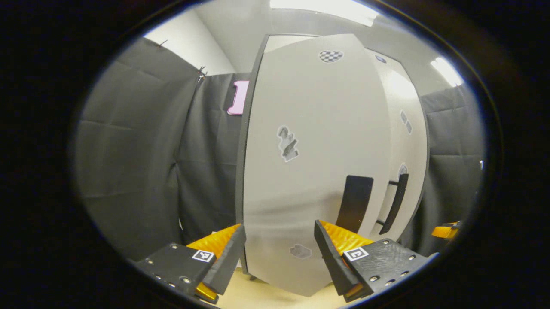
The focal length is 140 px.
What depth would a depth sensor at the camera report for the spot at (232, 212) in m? 0.834 metres.
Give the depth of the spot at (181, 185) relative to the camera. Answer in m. 0.839 metres.
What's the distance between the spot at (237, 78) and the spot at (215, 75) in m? 0.231 metres.
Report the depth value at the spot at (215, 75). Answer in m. 0.920 metres.
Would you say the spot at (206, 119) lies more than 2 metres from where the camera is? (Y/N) N.
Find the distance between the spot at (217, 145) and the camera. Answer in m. 0.862 metres.
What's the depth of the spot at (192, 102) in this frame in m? 0.895 metres.
